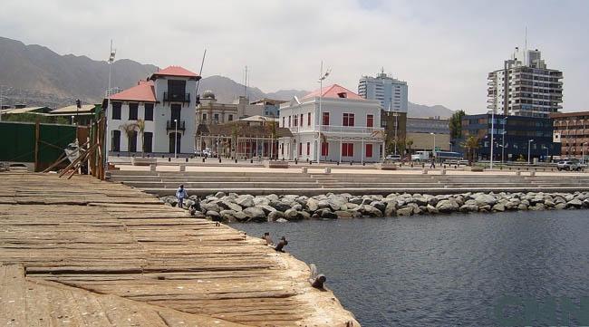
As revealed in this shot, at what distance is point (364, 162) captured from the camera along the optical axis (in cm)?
6488

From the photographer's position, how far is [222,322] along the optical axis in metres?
6.46

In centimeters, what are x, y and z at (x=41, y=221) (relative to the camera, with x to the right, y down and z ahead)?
(-539, 123, 1266)

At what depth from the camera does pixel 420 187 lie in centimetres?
3969

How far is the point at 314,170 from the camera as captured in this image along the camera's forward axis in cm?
4334

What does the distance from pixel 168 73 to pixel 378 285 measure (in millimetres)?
54686

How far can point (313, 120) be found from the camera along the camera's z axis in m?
66.2

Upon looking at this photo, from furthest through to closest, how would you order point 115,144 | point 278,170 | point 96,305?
point 115,144
point 278,170
point 96,305

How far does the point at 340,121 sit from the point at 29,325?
6153 centimetres

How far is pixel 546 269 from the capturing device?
63.1 feet

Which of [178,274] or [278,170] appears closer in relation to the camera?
[178,274]

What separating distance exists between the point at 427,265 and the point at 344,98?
4974 cm

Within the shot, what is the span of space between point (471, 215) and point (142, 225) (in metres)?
25.4

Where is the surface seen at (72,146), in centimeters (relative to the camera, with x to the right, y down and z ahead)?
(-1237, -96, 3312)

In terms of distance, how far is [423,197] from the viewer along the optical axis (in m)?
36.0

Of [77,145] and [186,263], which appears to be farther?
[77,145]

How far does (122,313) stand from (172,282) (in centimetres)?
174

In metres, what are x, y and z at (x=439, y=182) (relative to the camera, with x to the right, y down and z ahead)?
(10.04, 1.31, 41.12)

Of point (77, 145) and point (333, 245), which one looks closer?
point (333, 245)

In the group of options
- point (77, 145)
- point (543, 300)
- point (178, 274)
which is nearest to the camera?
point (178, 274)

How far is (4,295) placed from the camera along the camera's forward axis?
6.73m

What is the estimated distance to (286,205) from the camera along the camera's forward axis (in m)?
30.5

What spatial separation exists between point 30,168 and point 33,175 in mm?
5990
